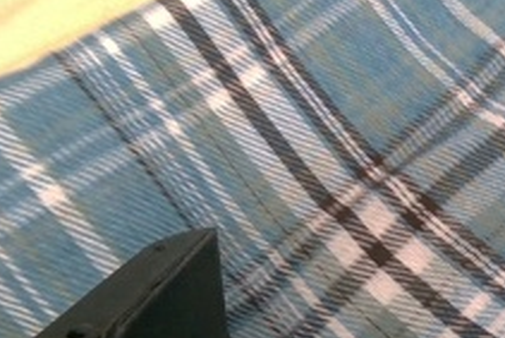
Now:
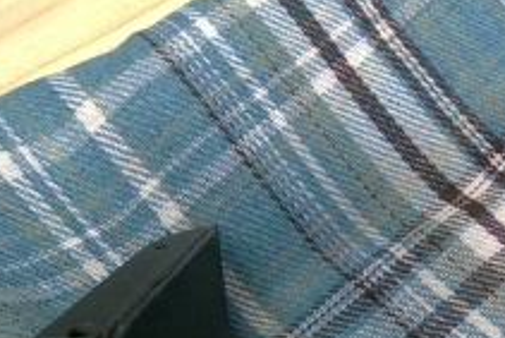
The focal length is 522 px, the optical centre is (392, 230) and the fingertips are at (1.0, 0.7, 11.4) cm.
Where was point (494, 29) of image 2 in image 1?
[384, 56]
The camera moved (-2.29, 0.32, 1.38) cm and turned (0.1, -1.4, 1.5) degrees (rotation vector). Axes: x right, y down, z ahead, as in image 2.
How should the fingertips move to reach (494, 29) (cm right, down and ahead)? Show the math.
Same point in image 1: (384, 56)
Lens distortion: small
Corrected for the turn = (384, 56) rotated by (-0.1, 1.4, -1.5) degrees = (392, 57)
Parallax in x = 392 − 494 = -102 px
Pixels from centre = 392 − 392 = 0 px
Depth = (focal length × move right − pixels from centre × move ahead) ÷ parallax = (522 × (-2.29) − 0 × 1.38) ÷ (-102) = (-1195.38 − 0) ÷ (-102) = -1195.38 ÷ (-102) = 11.7 cm
Right of the camera = (x − centre x) × depth ÷ focal length = (494 − 392) × 11.7 ÷ 522 = 2.3 cm
Down from the camera = (y − centre y) × depth ÷ focal length = (29 − 230) × 11.7 ÷ 522 = -4.5 cm
From the fingertips = (right, down, depth) − fingertips = (2.3, -4.5, 11.7) − (1.0, 0.7, 11.4) = (1.3, -5.2, 0.3) cm
Would closing now pinch that exact spot? no
